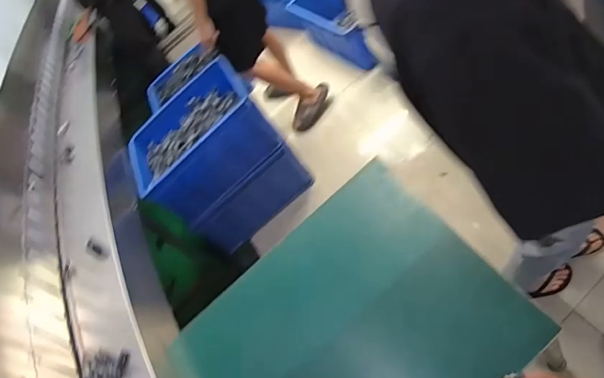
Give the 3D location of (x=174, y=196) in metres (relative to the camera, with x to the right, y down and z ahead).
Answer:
(-0.515, 0.045, 1.721)

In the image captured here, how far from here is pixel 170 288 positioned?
2026 millimetres

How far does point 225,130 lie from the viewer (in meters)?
1.623

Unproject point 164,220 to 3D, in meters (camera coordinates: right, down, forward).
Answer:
(-0.584, 0.146, 1.794)

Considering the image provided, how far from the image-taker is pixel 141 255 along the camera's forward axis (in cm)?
141.6

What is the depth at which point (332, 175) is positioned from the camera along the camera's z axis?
1905 millimetres

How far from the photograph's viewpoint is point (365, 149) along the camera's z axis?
1.895m

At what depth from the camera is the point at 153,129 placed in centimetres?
185.1

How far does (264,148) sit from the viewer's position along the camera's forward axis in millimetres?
1727

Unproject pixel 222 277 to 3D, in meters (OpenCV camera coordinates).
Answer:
(-0.396, 0.422, 2.067)

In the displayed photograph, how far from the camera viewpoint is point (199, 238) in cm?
190.0

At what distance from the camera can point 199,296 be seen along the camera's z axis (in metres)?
2.111

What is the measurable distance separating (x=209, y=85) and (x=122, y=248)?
0.800m

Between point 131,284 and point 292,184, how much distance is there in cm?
84.1
